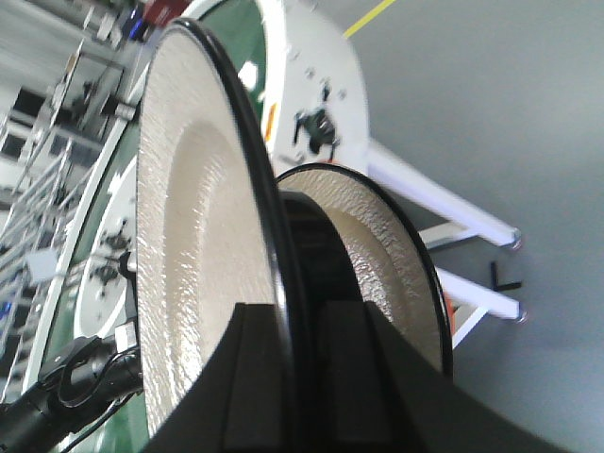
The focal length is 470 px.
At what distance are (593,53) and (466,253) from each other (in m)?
0.65

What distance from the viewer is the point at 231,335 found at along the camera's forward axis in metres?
0.10

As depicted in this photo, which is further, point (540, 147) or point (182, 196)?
point (540, 147)

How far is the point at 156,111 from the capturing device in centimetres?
21.1

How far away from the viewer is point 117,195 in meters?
1.60

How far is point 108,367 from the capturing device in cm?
51.0

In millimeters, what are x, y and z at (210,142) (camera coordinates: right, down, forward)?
(-38, -28, 195)

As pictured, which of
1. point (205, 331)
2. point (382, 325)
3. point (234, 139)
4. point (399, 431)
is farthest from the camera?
point (205, 331)

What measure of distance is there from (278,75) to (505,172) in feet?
2.96

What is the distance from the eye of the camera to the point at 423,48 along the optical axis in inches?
72.69

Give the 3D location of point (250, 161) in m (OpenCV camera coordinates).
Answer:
(-0.011, -0.011, 0.106)

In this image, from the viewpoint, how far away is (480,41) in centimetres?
161.9

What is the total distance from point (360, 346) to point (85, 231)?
82.73 inches

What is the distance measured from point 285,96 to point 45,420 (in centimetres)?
53.1

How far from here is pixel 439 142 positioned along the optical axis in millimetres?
1628

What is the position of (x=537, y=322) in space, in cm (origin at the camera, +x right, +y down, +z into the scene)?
(59.5, 28.3, 118.2)

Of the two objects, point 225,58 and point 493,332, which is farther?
point 493,332

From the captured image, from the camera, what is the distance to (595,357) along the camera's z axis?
1.06m

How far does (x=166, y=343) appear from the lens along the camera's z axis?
0.24 m

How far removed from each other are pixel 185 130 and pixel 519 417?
1228 millimetres

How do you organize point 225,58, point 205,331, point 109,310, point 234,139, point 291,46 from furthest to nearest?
1. point 109,310
2. point 291,46
3. point 205,331
4. point 234,139
5. point 225,58

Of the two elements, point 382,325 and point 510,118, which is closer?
point 382,325

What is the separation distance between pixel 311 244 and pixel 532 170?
1368mm
